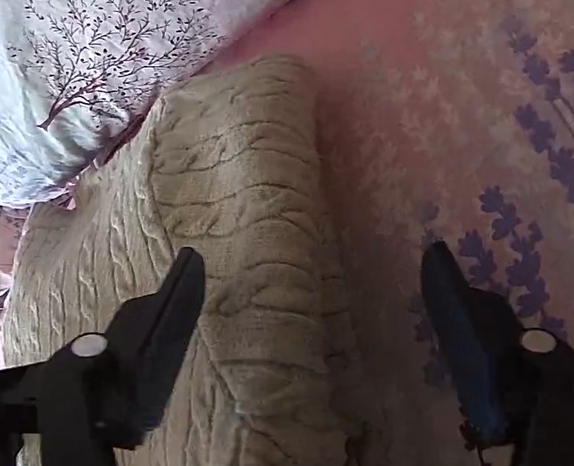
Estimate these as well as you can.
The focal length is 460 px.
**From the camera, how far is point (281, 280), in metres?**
Close to 0.131 m.

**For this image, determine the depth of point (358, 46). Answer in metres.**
Roughly 0.176 m.

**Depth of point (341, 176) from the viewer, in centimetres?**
Estimated at 16.8 cm.

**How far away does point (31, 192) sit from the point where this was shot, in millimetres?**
Its depth is about 318 mm.

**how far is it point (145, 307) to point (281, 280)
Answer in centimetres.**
~4.5 cm

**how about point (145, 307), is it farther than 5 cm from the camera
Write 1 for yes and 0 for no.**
1

